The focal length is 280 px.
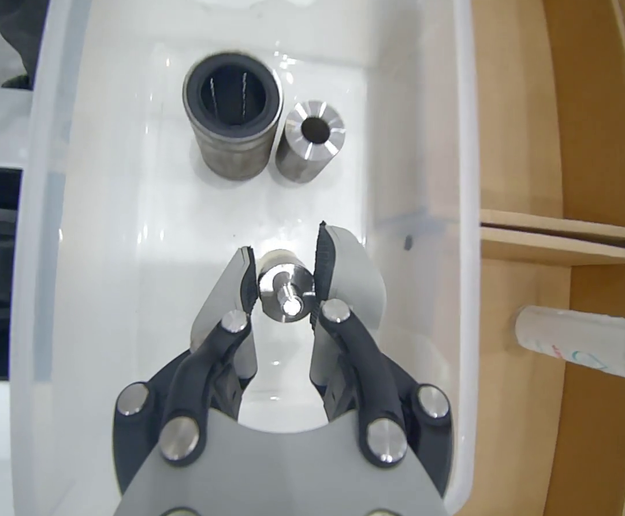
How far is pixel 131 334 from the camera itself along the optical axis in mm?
186

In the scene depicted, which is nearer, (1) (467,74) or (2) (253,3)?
(1) (467,74)

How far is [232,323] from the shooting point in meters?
0.085

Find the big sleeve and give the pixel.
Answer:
(232, 122)

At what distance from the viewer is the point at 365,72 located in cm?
22.5

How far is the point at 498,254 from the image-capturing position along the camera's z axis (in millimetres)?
228

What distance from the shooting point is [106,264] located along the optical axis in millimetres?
164

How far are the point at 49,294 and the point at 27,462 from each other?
0.063 metres

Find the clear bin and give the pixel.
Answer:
(462, 127)

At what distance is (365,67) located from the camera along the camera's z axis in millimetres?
223

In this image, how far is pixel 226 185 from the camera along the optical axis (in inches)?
7.98

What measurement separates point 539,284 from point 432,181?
19.8 centimetres

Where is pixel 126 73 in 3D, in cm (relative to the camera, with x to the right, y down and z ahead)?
(-13.2, -13.0, 17.5)

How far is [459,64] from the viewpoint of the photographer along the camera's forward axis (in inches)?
5.38

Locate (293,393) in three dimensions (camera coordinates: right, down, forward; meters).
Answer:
(-0.016, 0.105, 0.216)

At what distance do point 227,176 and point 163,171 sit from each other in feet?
0.156

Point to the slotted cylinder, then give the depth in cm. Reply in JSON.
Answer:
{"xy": [311, 141], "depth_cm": 17.6}

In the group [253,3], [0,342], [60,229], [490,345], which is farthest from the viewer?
[0,342]

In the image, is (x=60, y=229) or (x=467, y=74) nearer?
(x=60, y=229)

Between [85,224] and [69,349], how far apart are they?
0.202 ft
